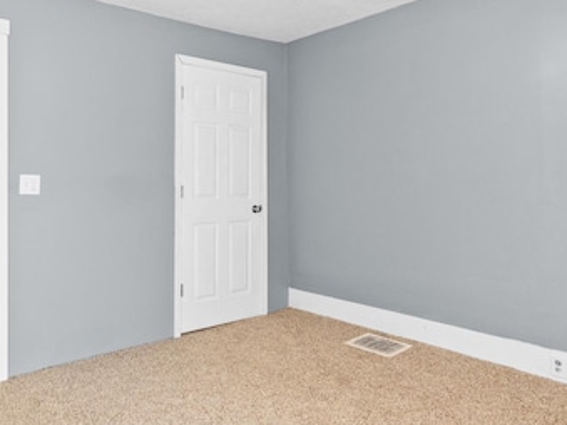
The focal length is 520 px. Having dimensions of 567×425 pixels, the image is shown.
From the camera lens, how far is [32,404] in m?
2.59

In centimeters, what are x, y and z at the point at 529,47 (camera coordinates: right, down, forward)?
(141, -97, 326)

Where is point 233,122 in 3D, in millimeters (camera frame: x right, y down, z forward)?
(-420, -731, 4162)

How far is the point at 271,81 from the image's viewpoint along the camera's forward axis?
14.7 feet

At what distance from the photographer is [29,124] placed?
2.93 m

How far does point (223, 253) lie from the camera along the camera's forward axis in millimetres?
4146

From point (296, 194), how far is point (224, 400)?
2.19m

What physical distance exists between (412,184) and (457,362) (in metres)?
1.19

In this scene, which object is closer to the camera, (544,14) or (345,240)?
(544,14)

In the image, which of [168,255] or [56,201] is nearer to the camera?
[56,201]

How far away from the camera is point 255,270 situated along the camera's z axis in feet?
14.5

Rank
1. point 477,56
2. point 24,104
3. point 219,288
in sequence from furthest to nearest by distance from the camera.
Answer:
point 219,288, point 477,56, point 24,104

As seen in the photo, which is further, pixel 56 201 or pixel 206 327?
pixel 206 327

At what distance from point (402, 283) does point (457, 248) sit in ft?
1.63

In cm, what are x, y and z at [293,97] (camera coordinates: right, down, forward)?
(7, -101, 458)

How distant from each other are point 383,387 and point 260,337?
108 cm

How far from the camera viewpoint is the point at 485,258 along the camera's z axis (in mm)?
3527

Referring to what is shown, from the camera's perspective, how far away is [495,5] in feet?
11.0

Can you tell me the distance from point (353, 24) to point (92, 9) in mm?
1995

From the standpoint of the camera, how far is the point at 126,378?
2989 millimetres

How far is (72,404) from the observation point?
2625mm

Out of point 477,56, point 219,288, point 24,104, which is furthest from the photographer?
point 219,288

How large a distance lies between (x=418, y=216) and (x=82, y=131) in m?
2.39
